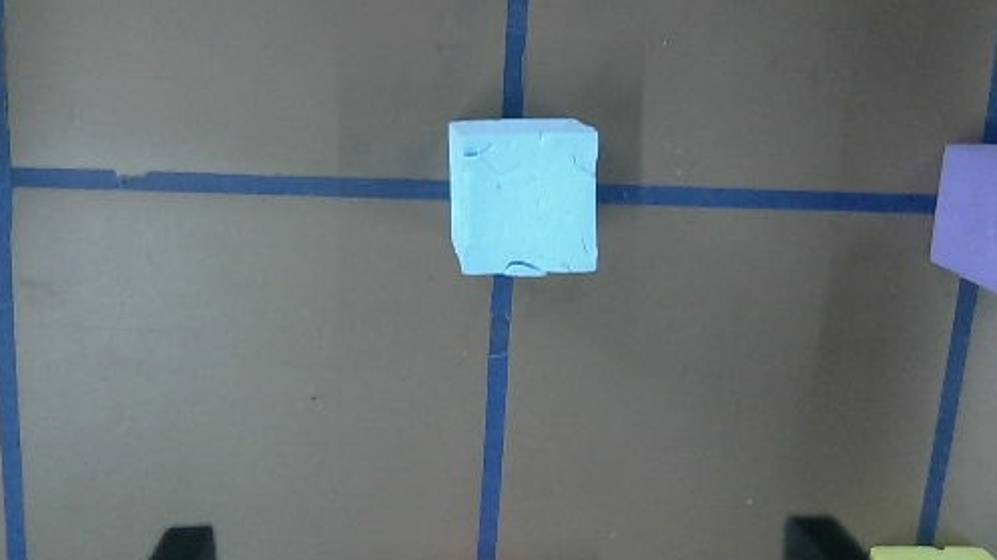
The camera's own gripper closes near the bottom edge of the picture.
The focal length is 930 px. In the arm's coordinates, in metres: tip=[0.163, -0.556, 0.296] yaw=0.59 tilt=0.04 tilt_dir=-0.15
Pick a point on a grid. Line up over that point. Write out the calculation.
Grid: at (1, 175)
Spot straight below the gripper: (431, 237)
Gap right in the image: about -0.205 m
Gap up in the image: about 0.036 m
Image right, in the arm's axes = (cos(yaw), sin(yaw)) = (cos(0.59), sin(0.59)) = (0.831, 0.556)
Image up, in the arm's axes = (-sin(yaw), cos(yaw)) = (-0.556, 0.831)
Move = gap right * image right + gap up * image up = -0.205 * (0.831, 0.556) + 0.036 * (-0.556, 0.831) = (-0.190, -0.084) m
New position = tip + move = (0.163, -0.556) + (-0.190, -0.084) = (-0.027, -0.640) m
Length of the move = sqrt((-0.190)^2 + (-0.084)^2) = 0.208 m
Lined up before moving (within 0.02 m)? 0.208 >= 0.02, so no
